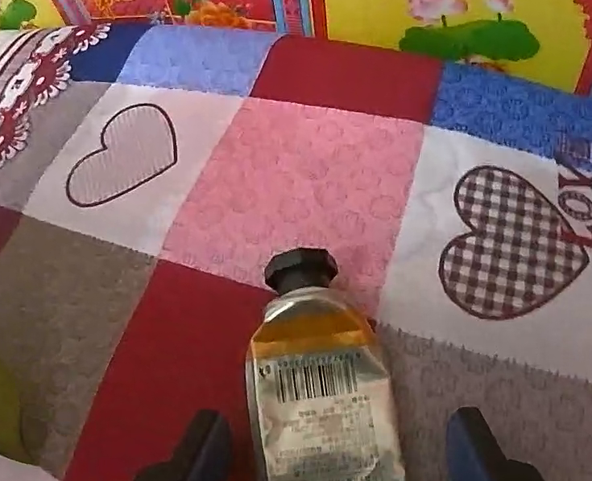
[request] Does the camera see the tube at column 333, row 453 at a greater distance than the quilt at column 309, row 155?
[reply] Nope
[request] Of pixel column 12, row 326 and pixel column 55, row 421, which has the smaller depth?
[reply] Pixel column 55, row 421
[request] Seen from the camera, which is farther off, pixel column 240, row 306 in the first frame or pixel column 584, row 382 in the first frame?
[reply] Pixel column 240, row 306 in the first frame
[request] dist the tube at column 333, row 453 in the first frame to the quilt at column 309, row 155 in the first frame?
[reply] Roughly 4.1 inches
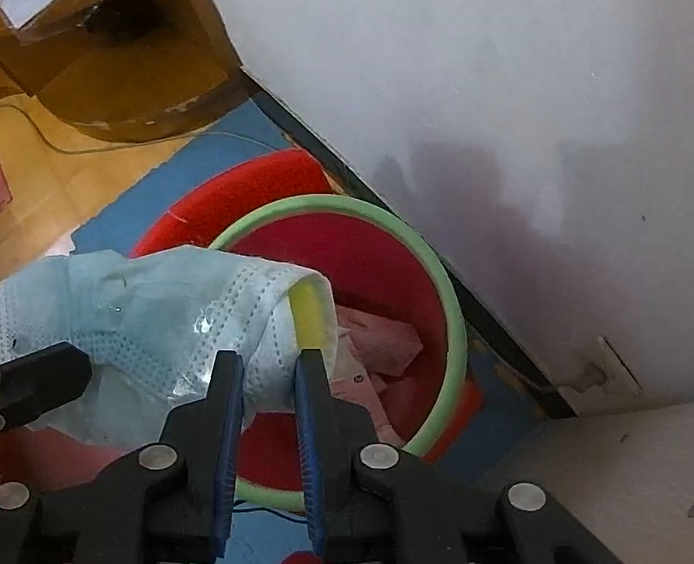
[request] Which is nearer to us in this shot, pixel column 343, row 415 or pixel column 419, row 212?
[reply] Pixel column 343, row 415
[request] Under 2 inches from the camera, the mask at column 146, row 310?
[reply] Nope
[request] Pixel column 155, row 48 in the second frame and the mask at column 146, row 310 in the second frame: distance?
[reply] Roughly 42.0 inches
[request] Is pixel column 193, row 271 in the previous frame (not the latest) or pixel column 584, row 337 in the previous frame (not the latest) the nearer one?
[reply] Pixel column 584, row 337 in the previous frame (not the latest)
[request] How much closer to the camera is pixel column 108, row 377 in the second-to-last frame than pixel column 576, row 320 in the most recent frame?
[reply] 14.2 inches
